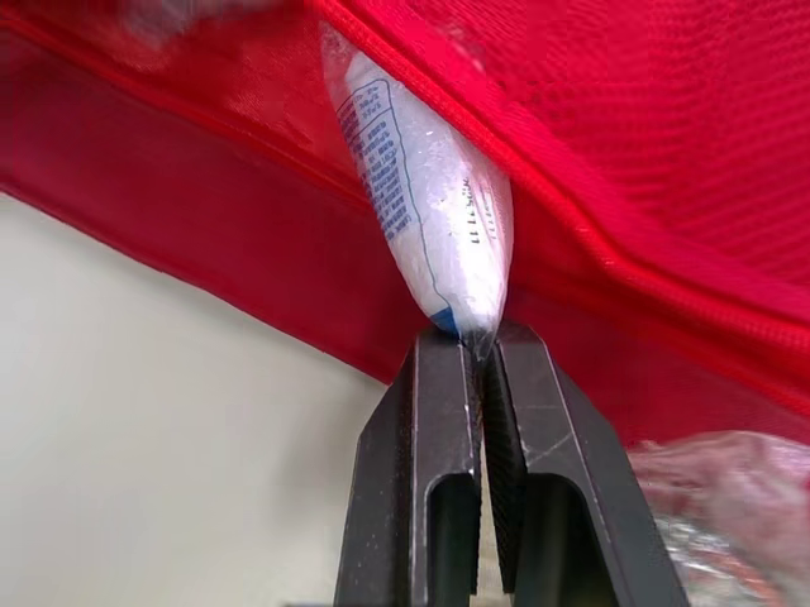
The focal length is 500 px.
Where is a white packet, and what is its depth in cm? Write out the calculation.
Position in the image: (432, 215)
Endpoints: (368, 194), (477, 149)
Span in the image = sqrt((477 - 368)^2 + (194 - 149)^2) = 118 px
Physical span ≈ 2.1 cm
Distance = focal length * physical span / span in the image = 500 * 2.1 / 118 = 8.9 cm
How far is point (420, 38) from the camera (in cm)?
8.8
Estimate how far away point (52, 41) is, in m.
0.112
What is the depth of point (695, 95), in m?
0.101
